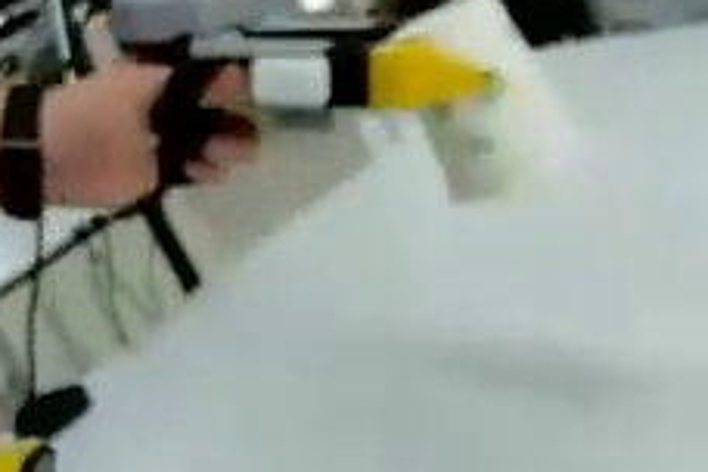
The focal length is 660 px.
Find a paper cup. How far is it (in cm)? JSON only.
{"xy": [504, 141], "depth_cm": 29.1}
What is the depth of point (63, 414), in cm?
56.5
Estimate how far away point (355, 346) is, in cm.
53.5
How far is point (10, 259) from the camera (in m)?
0.67
